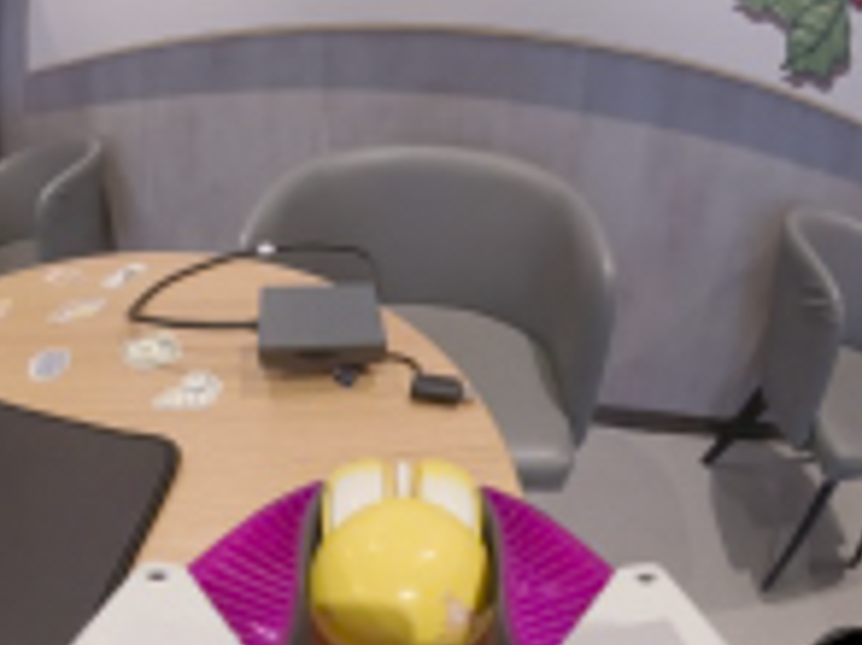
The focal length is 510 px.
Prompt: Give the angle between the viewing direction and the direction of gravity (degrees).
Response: 61°

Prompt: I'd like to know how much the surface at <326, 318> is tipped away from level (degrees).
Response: 10°

